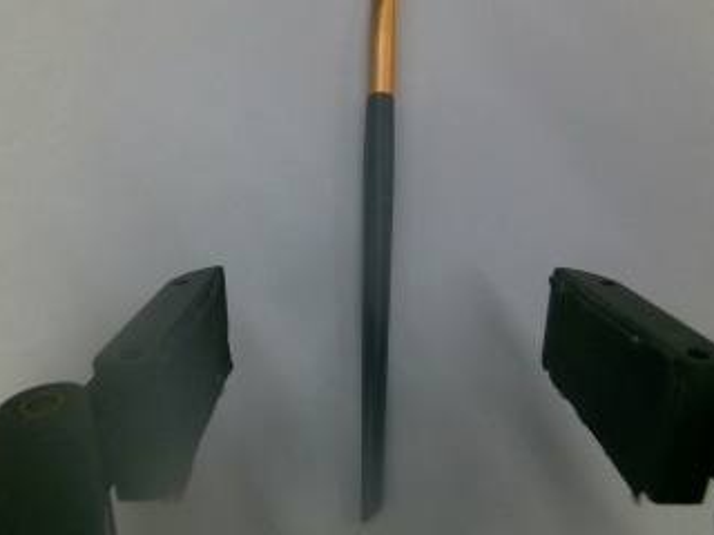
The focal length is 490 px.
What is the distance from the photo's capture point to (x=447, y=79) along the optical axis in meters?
0.135

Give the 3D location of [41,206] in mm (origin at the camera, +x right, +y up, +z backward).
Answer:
(-87, 17, -130)

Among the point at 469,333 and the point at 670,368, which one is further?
the point at 469,333

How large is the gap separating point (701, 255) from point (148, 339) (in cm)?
13.7

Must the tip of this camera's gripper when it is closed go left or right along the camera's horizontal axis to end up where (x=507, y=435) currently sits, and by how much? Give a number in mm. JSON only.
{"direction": "right", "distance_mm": 33}

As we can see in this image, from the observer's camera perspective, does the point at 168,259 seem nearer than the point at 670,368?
No

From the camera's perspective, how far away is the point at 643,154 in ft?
0.436

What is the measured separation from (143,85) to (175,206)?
3.6cm

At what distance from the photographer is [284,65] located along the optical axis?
134 millimetres

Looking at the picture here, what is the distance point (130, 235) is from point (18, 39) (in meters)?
0.067

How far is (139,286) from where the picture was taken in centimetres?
12.8

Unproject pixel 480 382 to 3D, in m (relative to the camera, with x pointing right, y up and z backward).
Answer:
(0.032, -0.030, -0.126)

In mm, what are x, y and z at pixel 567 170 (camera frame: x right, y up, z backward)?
(57, 26, -132)

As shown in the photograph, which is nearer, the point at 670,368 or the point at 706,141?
the point at 670,368

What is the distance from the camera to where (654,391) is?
6.8 centimetres

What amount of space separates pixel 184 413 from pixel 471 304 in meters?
0.080

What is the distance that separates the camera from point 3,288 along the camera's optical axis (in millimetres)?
128

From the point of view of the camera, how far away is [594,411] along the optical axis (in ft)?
0.271

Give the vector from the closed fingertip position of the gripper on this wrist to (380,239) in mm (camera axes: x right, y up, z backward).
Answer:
(0, 14, -13)

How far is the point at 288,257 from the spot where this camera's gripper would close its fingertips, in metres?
0.030

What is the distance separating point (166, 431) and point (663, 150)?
5.49 inches

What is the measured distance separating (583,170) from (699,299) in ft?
0.148

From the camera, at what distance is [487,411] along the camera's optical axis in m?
0.126

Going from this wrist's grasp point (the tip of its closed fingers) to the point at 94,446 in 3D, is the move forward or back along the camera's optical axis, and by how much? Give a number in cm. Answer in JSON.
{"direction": "back", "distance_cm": 5.8}

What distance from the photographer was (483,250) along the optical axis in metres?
0.130
